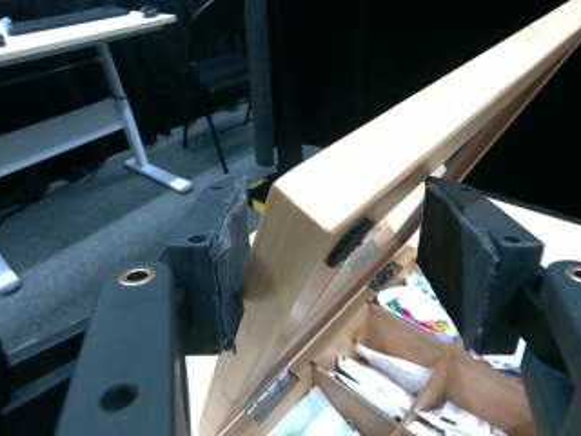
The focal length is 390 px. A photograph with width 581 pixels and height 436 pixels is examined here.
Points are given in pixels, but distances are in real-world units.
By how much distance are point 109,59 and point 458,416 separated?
6.192 feet

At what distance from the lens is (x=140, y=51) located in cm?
203.9

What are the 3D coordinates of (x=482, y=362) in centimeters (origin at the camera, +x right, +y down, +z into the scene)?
(12.6, 9.5, 25.3)

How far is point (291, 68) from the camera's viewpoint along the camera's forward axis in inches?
52.85

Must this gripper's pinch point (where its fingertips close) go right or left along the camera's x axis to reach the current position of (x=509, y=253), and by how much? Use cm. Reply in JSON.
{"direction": "right", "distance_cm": 2.5}

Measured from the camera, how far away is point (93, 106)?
72.63 inches

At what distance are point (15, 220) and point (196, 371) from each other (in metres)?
1.863

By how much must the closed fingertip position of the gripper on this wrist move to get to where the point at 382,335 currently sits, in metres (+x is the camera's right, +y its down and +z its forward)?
(0.057, 0.086, 0.194)

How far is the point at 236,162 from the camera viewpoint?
80.58 inches

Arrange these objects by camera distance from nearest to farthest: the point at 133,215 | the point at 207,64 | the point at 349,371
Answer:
the point at 349,371 → the point at 133,215 → the point at 207,64

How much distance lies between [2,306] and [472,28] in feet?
5.361

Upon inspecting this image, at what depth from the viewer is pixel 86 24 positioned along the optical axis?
149.2 cm

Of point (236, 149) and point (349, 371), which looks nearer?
point (349, 371)

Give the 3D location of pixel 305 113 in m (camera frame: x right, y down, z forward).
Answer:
(0.059, -0.387, 1.454)

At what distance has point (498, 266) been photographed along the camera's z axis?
73mm

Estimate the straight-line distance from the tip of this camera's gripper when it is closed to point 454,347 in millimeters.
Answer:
200

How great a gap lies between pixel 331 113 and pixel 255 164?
0.738 meters

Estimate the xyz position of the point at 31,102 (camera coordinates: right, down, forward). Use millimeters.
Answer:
(-1125, -503, 1747)

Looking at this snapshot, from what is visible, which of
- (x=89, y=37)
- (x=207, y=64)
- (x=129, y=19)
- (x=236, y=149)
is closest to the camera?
(x=89, y=37)

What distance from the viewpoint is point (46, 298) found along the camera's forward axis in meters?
1.391

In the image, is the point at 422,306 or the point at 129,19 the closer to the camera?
the point at 422,306

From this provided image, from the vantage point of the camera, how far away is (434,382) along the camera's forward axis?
257mm

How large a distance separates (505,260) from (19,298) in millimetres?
1679

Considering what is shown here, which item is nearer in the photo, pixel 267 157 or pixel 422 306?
pixel 422 306

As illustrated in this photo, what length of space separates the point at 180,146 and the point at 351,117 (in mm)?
1302

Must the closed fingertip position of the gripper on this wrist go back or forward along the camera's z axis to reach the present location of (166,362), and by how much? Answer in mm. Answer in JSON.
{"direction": "back", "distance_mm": 58}

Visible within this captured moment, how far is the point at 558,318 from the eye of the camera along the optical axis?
0.062 m
